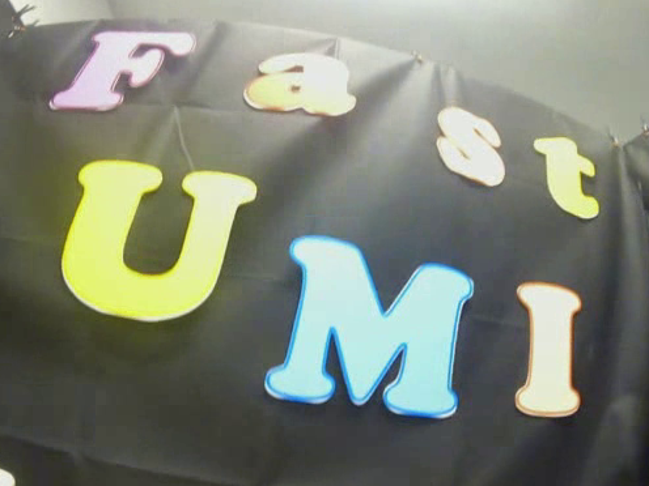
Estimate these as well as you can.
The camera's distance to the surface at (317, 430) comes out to 0.581 metres.
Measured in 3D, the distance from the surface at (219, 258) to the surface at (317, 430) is 0.343 metres.
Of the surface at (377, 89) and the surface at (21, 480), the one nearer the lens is the surface at (21, 480).
